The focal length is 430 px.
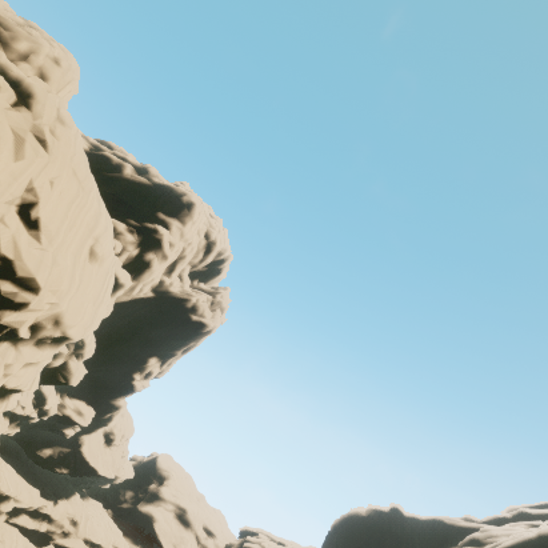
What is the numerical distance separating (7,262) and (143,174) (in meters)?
28.3

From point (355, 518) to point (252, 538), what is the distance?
70.6 ft

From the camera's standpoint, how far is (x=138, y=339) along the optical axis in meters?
48.9

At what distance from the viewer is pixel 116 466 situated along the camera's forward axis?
56.2 metres

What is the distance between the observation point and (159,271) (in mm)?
43683

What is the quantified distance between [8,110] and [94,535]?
53567 mm

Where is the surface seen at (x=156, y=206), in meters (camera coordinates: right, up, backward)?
(-12.01, 6.57, -42.89)

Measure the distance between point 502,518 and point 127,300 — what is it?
181ft

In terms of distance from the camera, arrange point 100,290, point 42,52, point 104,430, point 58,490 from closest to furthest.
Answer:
point 100,290
point 42,52
point 58,490
point 104,430

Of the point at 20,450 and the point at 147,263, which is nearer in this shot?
the point at 147,263

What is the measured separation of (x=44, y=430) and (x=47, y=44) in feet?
133

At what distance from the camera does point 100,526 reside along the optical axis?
2102 inches

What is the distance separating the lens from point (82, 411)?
4604 centimetres

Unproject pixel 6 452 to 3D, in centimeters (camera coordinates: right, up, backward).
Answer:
(-3646, -2421, -5089)

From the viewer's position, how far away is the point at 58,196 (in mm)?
20060

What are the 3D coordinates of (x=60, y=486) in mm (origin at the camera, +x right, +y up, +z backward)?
(-29353, -29135, -51868)

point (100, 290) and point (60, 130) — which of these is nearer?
point (60, 130)

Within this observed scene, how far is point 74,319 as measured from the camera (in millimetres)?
20698

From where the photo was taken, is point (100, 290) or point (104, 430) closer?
point (100, 290)

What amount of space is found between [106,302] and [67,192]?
7482 mm

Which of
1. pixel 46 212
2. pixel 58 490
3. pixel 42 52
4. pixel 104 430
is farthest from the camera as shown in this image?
pixel 104 430

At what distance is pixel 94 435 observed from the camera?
5407cm

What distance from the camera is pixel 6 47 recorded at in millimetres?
26465
